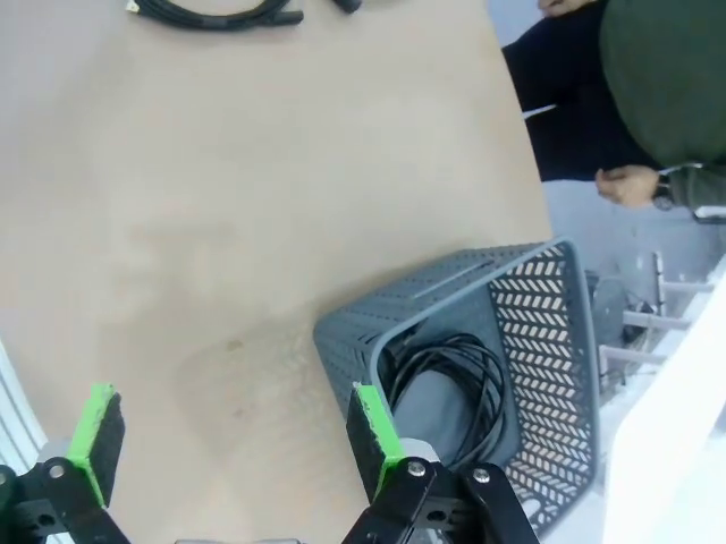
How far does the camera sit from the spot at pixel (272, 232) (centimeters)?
That's 33.8 centimeters.

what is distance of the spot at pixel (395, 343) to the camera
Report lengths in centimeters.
The camera is 34.4 centimeters from the spot at pixel (395, 343).

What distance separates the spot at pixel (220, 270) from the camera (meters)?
0.338 meters, roughly.

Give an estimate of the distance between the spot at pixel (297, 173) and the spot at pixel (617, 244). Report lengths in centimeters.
Around 179.9 centimeters, point to point.

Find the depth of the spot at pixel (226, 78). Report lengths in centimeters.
33.4 centimeters or so.

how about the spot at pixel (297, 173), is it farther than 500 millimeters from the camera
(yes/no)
No

